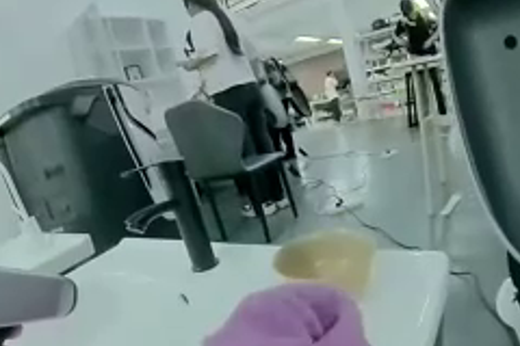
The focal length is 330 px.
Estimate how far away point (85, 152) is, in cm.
124.2
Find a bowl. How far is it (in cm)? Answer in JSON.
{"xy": [328, 256], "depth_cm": 37.5}
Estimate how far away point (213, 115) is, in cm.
137.9
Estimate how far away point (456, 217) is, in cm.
133.6
